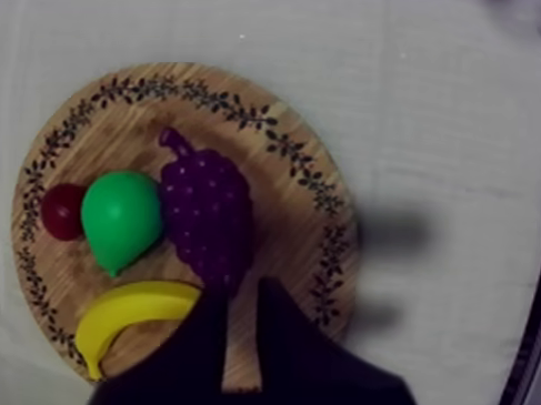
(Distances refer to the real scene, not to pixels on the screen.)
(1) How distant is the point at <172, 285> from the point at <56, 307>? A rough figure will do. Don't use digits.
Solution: fourteen centimetres
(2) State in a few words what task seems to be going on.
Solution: Picking or placing toy fruit
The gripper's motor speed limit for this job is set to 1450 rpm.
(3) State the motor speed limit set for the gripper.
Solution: The gripper's motor speed limit is 1450 rpm.
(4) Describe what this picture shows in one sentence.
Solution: A dark gripper reaches over a round wooden board with a leafy border, which holds a purple bunch of toy grapes, a yellow banana, a green fruit-shaped object and a small red ball-like fruit on a white surface.
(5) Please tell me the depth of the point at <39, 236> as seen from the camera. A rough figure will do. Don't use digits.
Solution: thirty-seven centimetres
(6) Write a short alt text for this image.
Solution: Colorful toy fruit on a decorated round wooden board, seen from above with a gripper in view.
